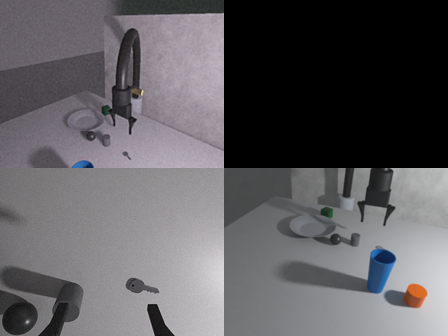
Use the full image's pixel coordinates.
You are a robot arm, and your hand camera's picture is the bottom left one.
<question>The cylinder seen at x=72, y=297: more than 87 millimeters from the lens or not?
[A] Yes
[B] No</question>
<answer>[A]</answer>
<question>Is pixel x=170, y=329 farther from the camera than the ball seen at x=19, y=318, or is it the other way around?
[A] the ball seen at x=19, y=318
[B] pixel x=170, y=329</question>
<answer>[B]</answer>
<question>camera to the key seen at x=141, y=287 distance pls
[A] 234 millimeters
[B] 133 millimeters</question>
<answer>[A]</answer>
